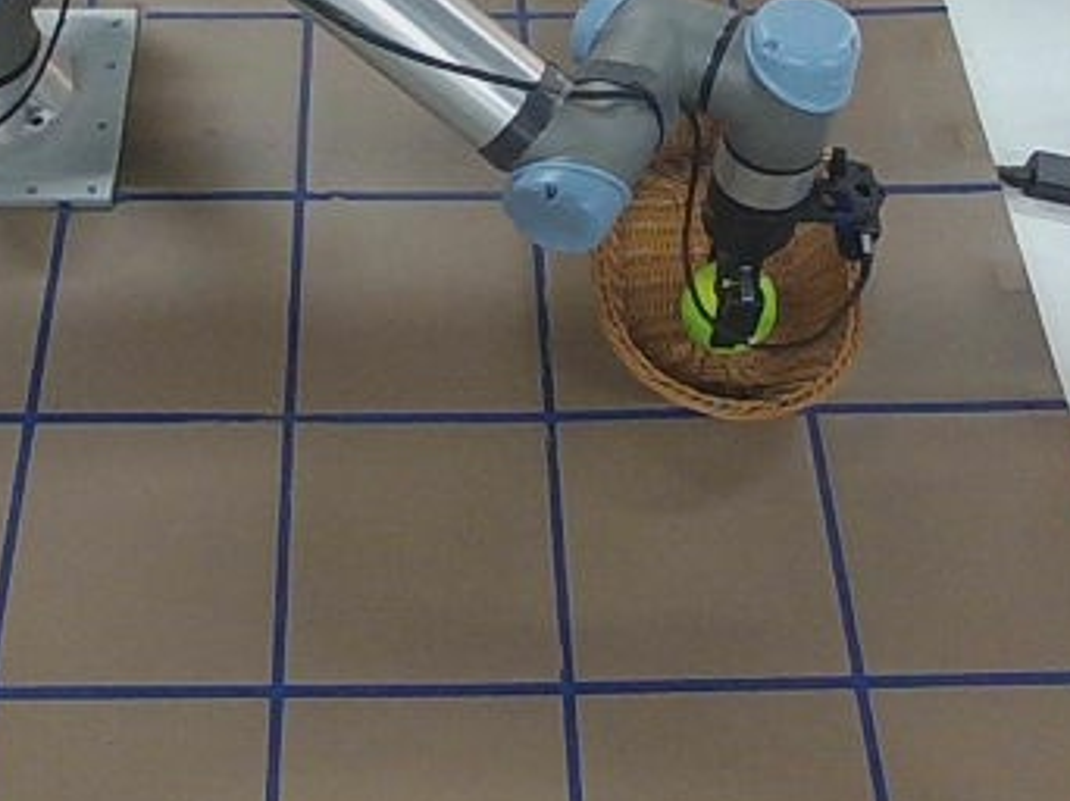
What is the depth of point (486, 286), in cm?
113.0
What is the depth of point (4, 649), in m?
0.96
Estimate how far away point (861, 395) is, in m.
1.07
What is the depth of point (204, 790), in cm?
91.0
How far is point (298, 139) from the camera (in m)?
1.22
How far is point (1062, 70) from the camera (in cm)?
135.3
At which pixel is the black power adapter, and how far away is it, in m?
(1059, 179), 1.254 m
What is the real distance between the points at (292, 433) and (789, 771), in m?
0.50
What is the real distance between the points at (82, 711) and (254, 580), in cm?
17.0
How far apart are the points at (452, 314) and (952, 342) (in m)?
0.47
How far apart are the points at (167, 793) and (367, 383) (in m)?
0.38
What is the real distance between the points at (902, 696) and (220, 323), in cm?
67.6
